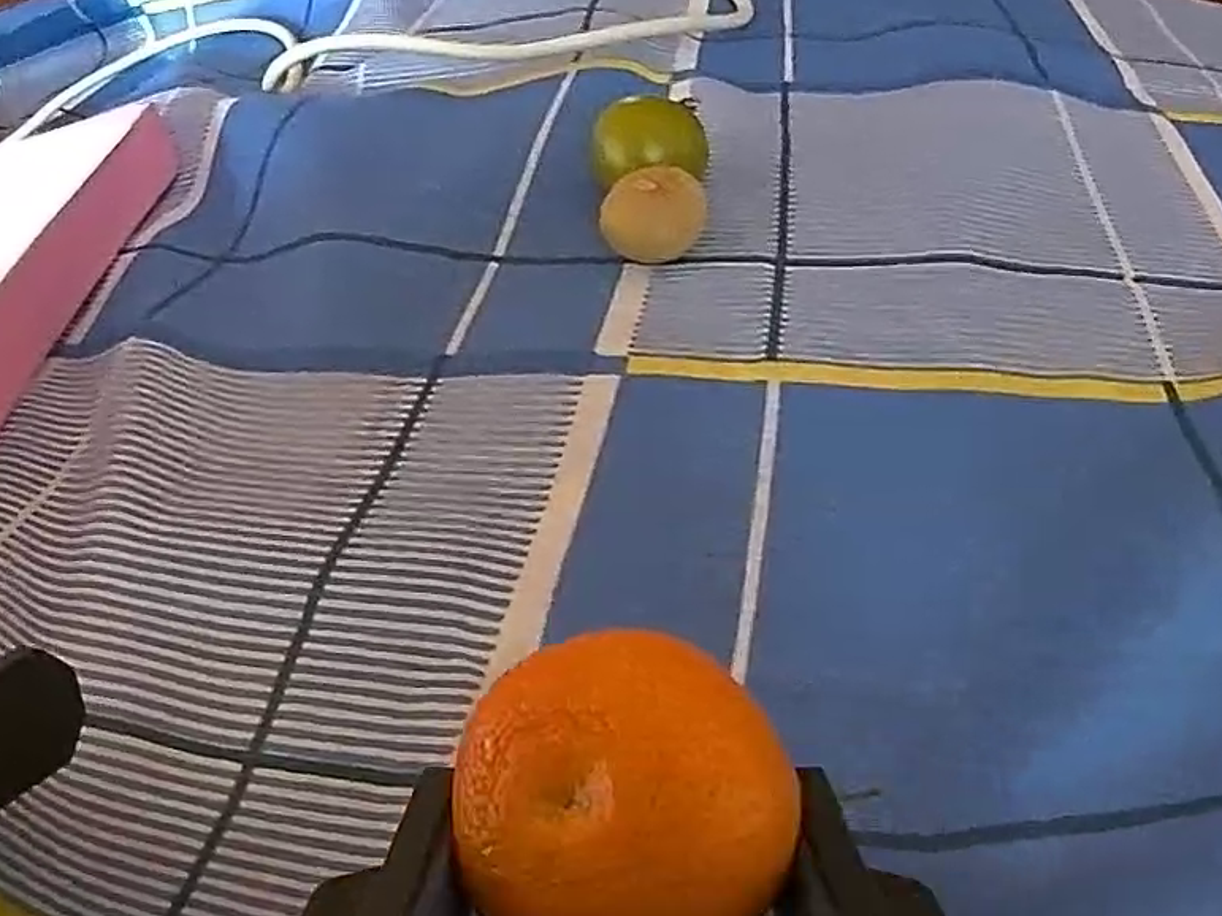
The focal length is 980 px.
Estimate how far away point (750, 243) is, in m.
0.245
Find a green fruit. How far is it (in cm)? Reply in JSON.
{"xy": [636, 130], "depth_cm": 24.9}
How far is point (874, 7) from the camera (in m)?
0.340
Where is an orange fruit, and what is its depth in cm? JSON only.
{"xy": [626, 796], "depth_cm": 9.4}
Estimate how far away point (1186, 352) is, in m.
0.197
